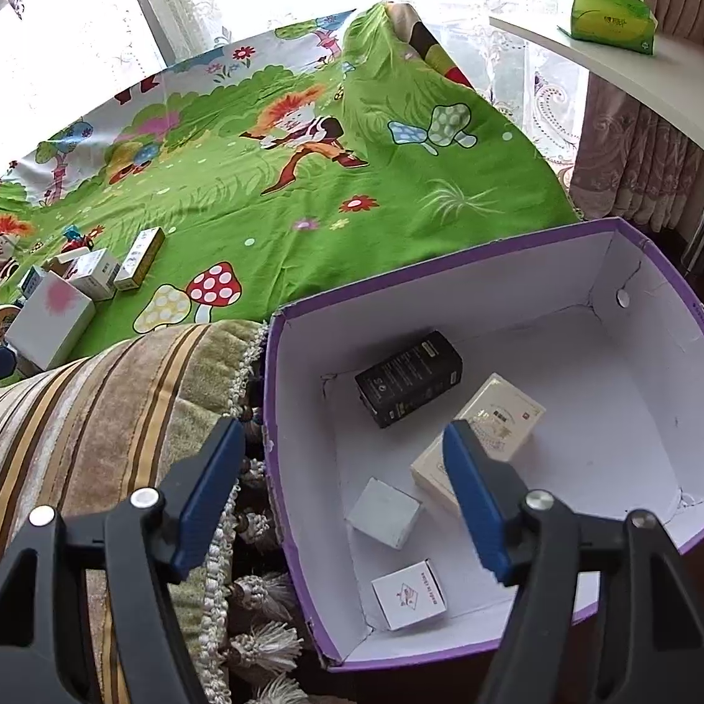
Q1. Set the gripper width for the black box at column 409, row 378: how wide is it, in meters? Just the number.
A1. 0.050

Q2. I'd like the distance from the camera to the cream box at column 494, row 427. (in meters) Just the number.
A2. 0.246

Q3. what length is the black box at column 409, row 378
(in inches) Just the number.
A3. 3.4

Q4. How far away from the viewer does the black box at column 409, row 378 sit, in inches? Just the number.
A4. 11.7

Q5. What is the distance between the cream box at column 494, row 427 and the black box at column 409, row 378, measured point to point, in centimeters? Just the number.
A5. 8.0

